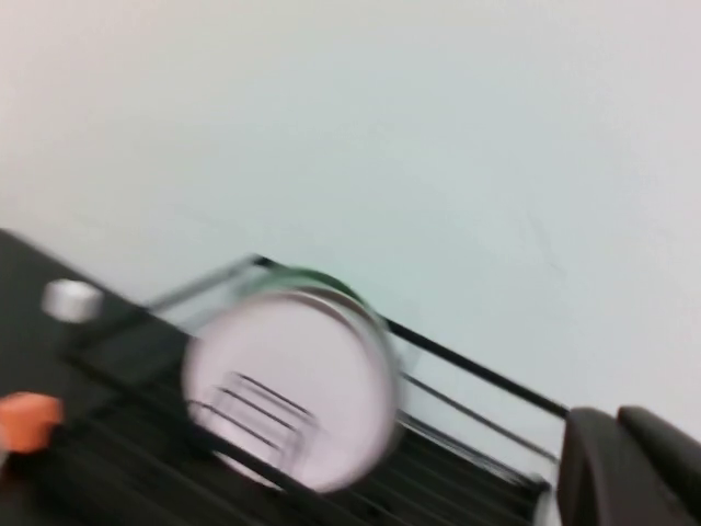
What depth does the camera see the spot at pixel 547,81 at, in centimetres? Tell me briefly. The camera sees the spot at pixel 547,81 at a depth of 59.6 cm.
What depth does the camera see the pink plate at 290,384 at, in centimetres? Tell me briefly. The camera sees the pink plate at 290,384 at a depth of 63.4 cm.
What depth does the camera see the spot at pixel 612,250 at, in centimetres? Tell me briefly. The camera sees the spot at pixel 612,250 at a depth of 61.3 cm.
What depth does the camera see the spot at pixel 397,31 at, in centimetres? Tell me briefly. The camera sees the spot at pixel 397,31 at a depth of 64.0 cm.
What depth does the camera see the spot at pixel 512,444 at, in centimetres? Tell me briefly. The camera sees the spot at pixel 512,444 at a depth of 72.6 cm.
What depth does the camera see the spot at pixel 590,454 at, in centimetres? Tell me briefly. The camera sees the spot at pixel 590,454 at a depth of 9.9 cm.
